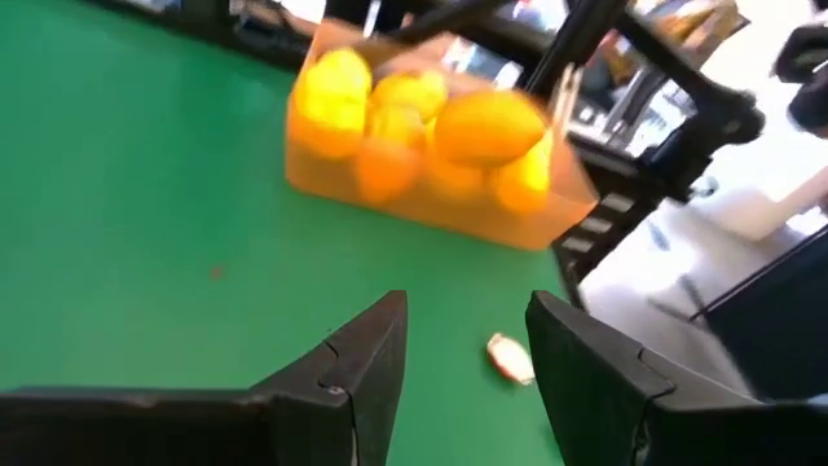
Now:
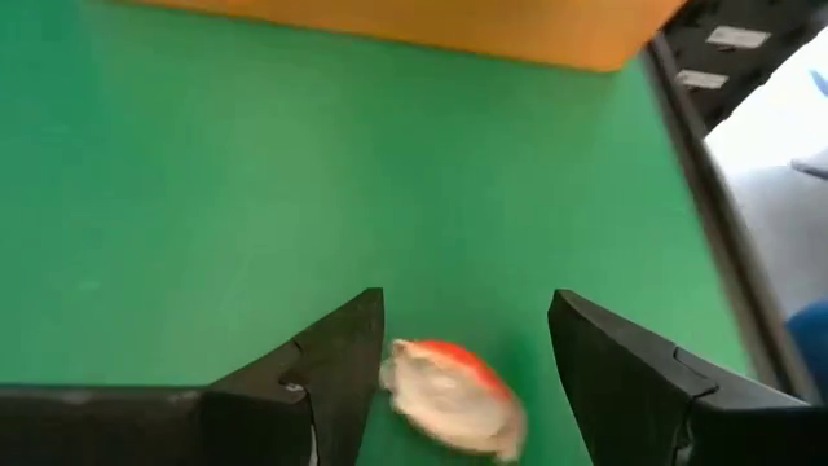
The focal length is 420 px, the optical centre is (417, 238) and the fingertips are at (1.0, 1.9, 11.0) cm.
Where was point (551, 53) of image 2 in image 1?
[508, 240]
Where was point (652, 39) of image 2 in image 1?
[557, 238]
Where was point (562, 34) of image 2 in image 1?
[513, 229]
